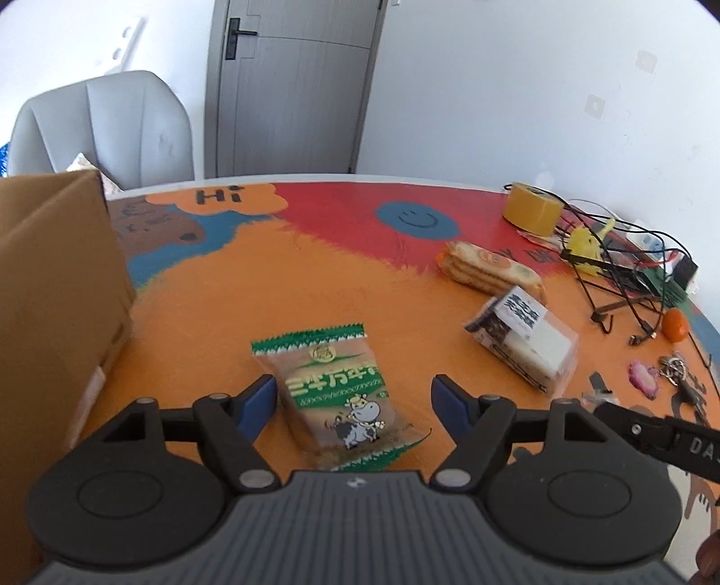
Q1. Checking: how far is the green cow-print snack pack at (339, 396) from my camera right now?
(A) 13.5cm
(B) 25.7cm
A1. A

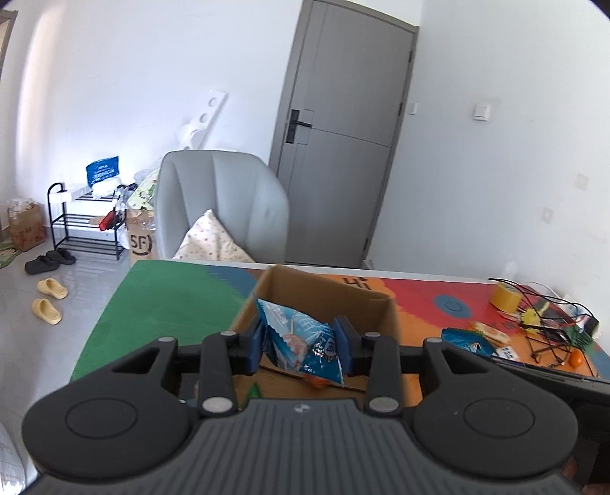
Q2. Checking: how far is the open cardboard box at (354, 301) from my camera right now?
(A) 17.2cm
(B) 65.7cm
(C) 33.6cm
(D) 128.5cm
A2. C

